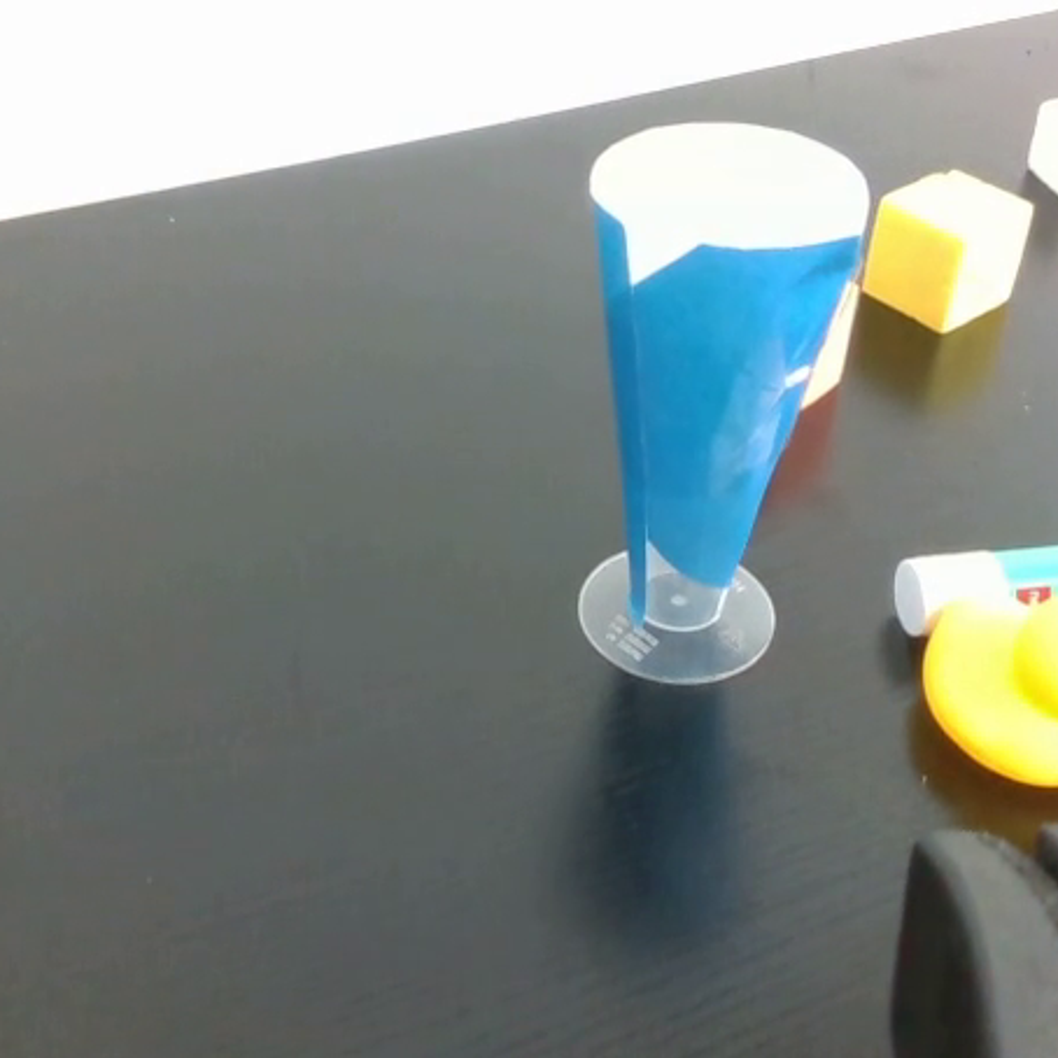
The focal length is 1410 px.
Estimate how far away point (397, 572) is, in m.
0.400
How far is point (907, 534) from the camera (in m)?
0.407
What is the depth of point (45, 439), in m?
0.455
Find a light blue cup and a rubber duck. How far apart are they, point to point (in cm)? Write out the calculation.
Light blue cup: pixel (730, 222), depth ≈ 29.1 cm
Rubber duck: pixel (1035, 688), depth ≈ 31.9 cm
Gap across the image ≈ 12.2 cm
Depth gap = 31.9 − 29.1 = 2.8 cm
Total distance = √(gap across the image² + depth gap²) = √(12.2² + 2.8²) = 12.5 cm
